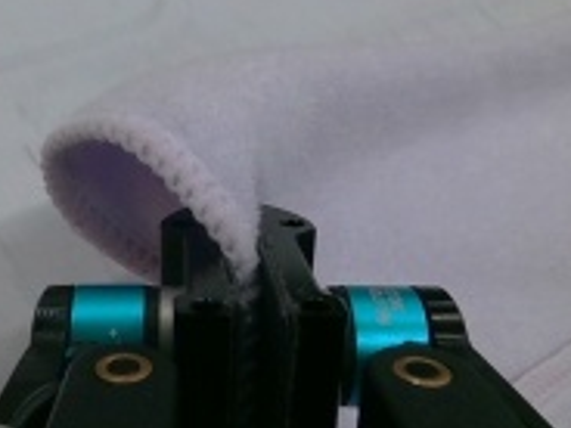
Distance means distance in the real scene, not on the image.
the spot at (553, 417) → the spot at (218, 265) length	5.1 inches.
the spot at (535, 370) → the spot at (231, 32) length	5.6 inches.
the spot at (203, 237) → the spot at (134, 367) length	1.2 inches.
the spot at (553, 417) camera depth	7.4 inches.
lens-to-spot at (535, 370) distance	7.6 inches.
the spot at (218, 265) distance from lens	3.7 inches.
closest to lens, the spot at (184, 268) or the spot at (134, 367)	The spot at (134, 367).
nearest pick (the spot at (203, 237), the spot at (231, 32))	The spot at (203, 237).
